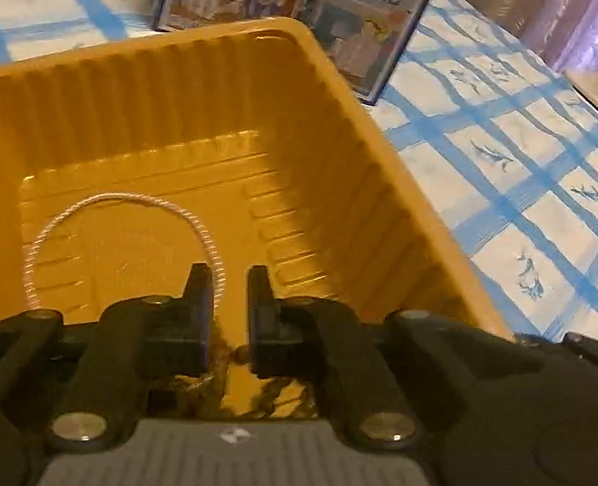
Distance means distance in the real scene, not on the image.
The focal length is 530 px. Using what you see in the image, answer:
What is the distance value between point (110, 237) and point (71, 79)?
9.1 cm

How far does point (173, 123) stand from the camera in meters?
0.303

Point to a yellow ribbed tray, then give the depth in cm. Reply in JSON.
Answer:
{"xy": [143, 68], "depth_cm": 27.3}

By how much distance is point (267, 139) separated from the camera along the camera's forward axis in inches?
12.74

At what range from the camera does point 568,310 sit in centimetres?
39.2

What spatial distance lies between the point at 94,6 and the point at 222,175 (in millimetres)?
259

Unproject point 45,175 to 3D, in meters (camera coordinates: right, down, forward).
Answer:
(-0.149, -0.036, 0.283)

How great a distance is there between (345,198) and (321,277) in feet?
0.145

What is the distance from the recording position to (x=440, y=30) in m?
0.722

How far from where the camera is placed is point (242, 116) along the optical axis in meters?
0.319

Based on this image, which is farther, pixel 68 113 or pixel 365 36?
pixel 365 36

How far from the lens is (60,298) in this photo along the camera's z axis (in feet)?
0.797

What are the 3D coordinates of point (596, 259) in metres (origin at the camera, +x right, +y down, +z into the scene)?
(0.296, 0.029, 0.464)

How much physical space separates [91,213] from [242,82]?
0.119 meters

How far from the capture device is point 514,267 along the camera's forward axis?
40.3 cm

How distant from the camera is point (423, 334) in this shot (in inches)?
3.55

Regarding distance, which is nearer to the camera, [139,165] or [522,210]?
[139,165]

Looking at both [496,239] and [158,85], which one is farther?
[496,239]

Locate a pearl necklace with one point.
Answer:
(113, 196)
